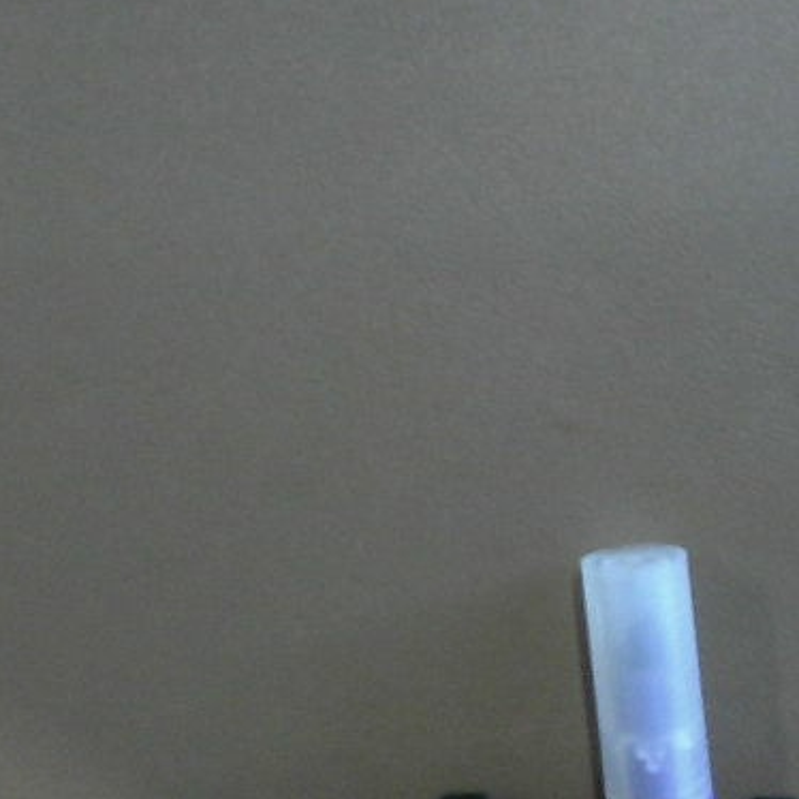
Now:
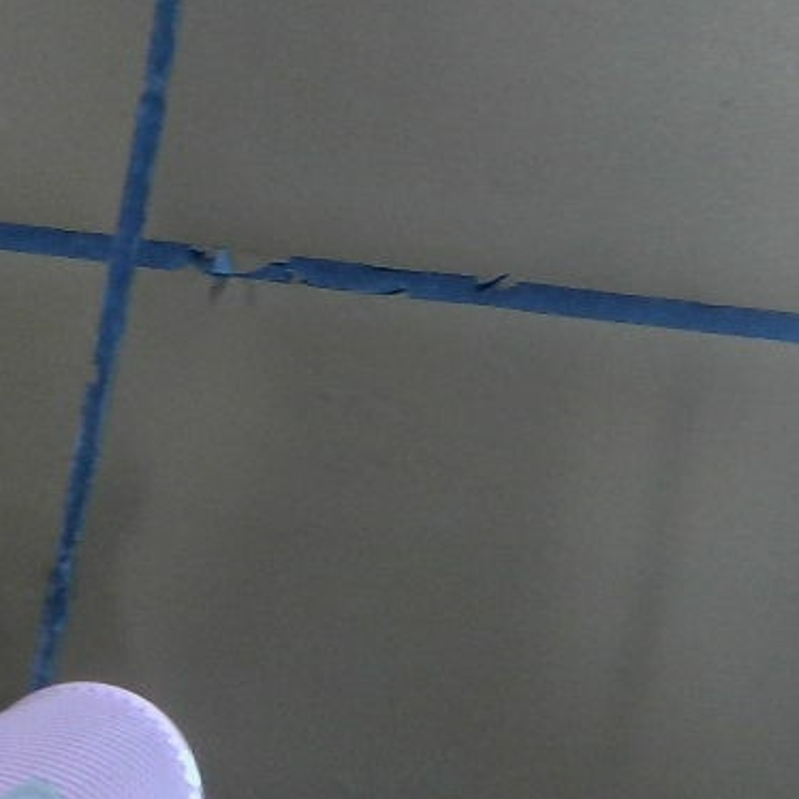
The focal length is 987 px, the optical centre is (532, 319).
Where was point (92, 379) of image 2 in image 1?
out of view
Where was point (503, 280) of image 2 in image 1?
out of view
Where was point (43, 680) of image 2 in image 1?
out of view
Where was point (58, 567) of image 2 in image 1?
out of view
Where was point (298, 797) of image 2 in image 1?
out of view
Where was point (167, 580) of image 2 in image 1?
out of view
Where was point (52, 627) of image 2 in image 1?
out of view
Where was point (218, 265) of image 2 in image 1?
out of view
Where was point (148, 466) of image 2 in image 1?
out of view
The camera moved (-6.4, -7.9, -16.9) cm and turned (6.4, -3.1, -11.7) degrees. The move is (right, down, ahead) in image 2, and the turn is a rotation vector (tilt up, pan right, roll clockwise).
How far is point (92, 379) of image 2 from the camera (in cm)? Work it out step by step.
In image 1: out of view, so can't triangulate
Depth by eye ≈ 34.4 cm
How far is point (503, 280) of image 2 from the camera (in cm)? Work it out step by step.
In image 1: out of view, so can't triangulate
Depth by eye ≈ 34.1 cm
